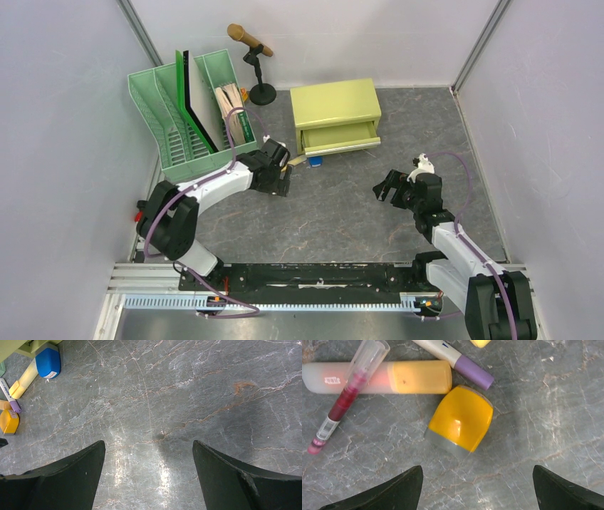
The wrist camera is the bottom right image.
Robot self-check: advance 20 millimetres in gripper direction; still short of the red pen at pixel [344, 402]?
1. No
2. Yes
2
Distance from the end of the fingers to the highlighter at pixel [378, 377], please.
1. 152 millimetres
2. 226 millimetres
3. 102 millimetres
3
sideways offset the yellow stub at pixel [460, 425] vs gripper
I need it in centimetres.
left by 1.3 centimetres
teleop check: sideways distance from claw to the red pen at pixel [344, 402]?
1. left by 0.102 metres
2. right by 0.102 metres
1
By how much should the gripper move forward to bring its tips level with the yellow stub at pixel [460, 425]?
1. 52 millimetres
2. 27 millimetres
2
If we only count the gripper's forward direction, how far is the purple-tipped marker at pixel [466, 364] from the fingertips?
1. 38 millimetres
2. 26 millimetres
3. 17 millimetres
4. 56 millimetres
4
